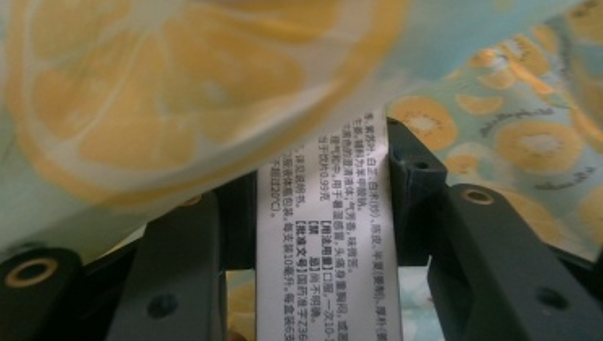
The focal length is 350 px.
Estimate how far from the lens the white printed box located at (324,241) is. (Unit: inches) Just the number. 3.4
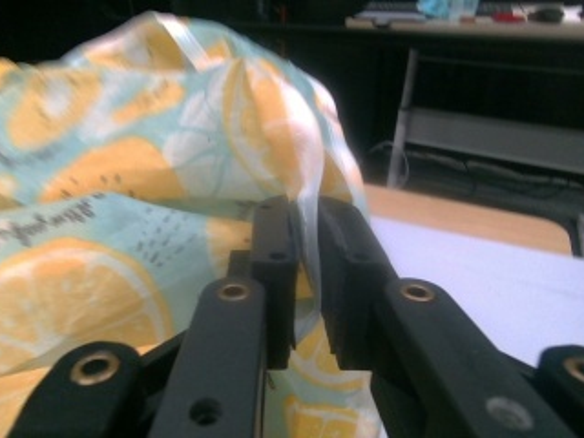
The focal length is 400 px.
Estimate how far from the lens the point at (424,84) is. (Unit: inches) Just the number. 61.1
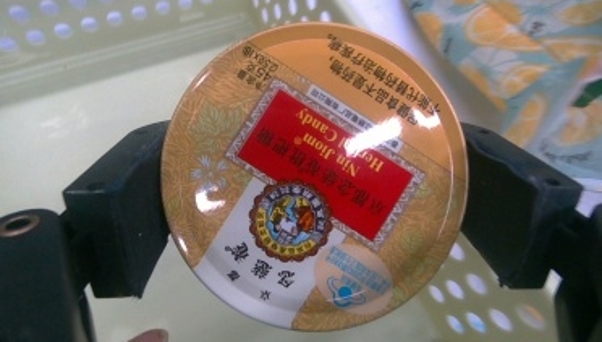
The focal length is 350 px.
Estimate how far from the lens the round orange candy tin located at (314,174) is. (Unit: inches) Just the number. 2.8
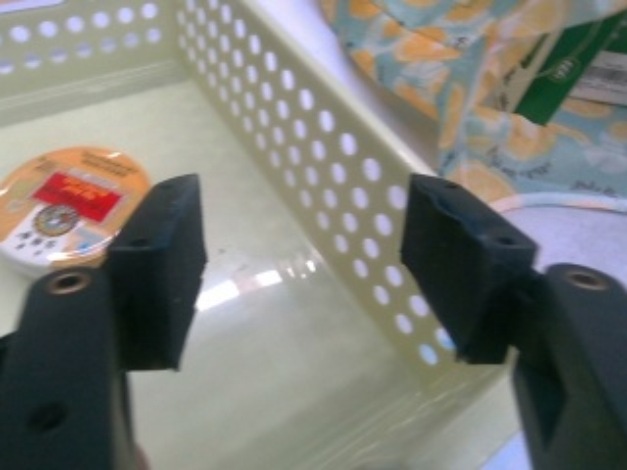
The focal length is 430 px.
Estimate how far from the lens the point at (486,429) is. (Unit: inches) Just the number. 3.9
